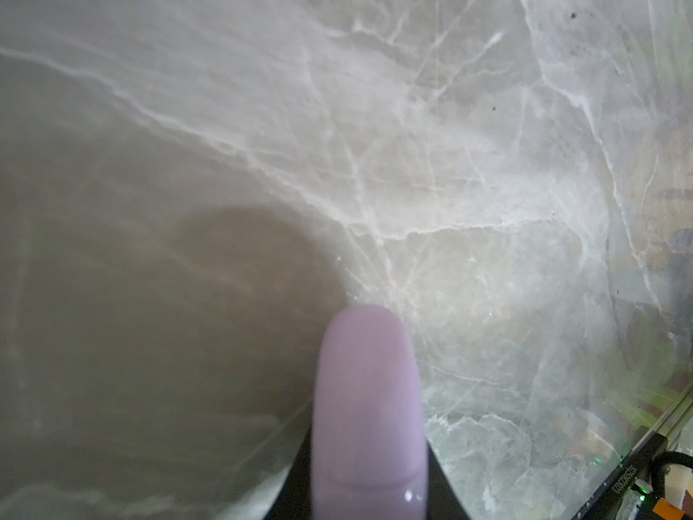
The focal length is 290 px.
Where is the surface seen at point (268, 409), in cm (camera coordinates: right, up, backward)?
(-2.3, -4.2, -8.9)

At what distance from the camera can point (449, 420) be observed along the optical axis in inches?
5.17

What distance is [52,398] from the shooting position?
6.5 centimetres

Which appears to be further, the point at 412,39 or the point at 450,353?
the point at 450,353

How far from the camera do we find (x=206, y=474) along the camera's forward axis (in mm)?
84

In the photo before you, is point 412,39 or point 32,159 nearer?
point 32,159

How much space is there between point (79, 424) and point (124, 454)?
1.3 centimetres

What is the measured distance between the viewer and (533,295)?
0.14 metres

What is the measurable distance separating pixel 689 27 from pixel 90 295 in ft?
1.10

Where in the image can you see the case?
[369,405]

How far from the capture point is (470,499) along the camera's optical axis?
15.2cm

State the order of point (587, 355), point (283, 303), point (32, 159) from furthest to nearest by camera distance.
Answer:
point (587, 355)
point (283, 303)
point (32, 159)

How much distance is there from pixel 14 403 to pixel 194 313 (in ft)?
0.11

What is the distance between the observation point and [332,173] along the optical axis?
0.277 feet

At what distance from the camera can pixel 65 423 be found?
0.07 m

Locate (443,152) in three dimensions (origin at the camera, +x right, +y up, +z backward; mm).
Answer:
(35, 36, -101)

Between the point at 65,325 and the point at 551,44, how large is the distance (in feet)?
0.60

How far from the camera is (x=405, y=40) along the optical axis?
0.285 feet
